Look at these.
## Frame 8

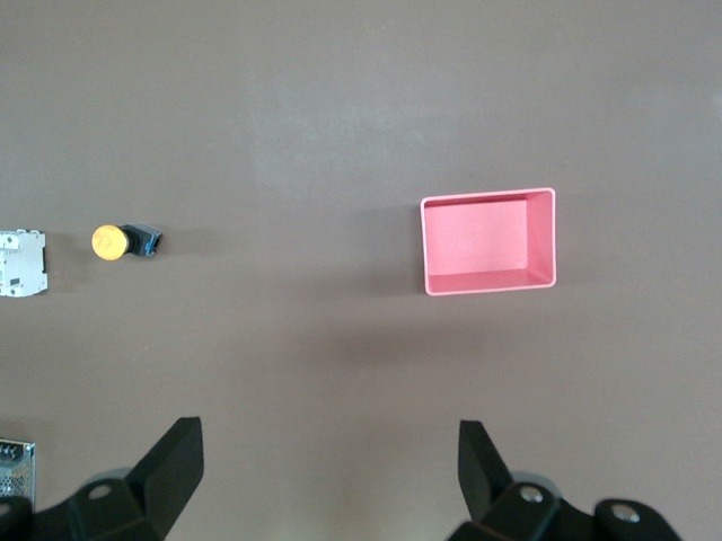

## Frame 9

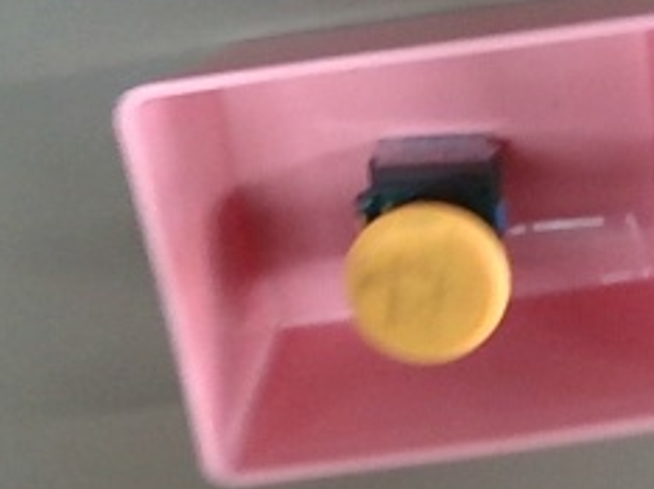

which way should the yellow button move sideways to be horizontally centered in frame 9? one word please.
left
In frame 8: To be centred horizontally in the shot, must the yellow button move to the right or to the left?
right
